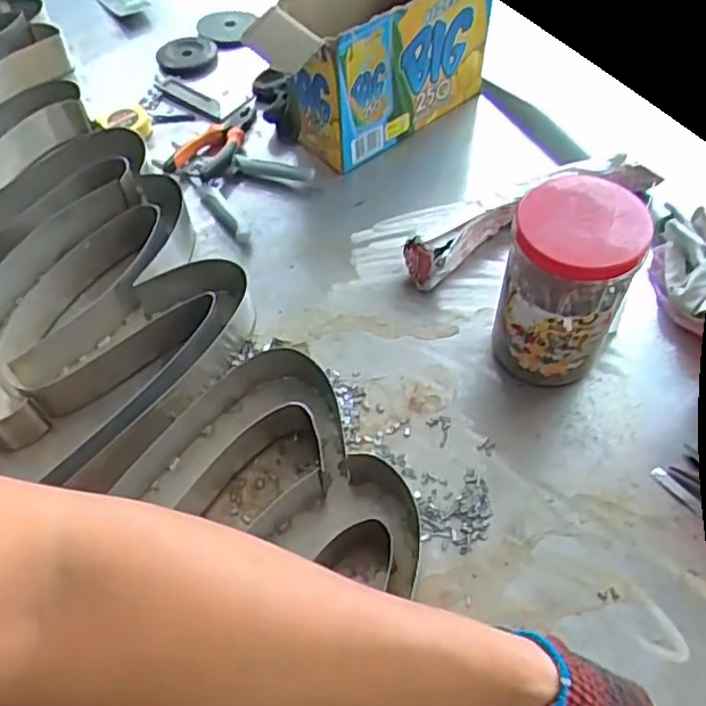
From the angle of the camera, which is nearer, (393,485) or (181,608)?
(181,608)

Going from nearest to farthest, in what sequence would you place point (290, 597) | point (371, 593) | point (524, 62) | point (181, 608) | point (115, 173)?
1. point (181, 608)
2. point (290, 597)
3. point (371, 593)
4. point (115, 173)
5. point (524, 62)

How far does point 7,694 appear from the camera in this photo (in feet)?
0.823

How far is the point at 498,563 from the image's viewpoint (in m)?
0.547

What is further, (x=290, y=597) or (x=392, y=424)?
(x=392, y=424)

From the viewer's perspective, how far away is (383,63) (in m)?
0.773

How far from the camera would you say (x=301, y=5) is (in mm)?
900

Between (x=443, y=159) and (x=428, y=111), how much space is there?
0.064 m

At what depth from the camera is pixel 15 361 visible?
0.615 meters

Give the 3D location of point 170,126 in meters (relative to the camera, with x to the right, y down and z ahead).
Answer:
(-0.243, -0.301, 0.908)

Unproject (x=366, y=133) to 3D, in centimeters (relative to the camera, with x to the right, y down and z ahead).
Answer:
(1.6, -26.6, 82.8)

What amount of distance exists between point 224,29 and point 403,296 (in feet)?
1.888

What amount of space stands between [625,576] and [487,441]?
15.3cm

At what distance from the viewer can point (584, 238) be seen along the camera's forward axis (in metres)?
0.525

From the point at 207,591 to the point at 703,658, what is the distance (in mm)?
404

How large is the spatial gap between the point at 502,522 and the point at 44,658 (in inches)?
15.55

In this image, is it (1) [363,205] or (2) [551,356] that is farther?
(1) [363,205]

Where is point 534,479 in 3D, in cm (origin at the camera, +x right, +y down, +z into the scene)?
(15.6, 10.9, 58.5)

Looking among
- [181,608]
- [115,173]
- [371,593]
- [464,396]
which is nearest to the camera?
[181,608]

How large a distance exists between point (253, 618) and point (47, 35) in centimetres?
92.2

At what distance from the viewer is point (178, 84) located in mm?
913

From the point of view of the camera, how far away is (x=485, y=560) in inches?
21.62

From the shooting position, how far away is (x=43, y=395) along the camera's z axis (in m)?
0.610
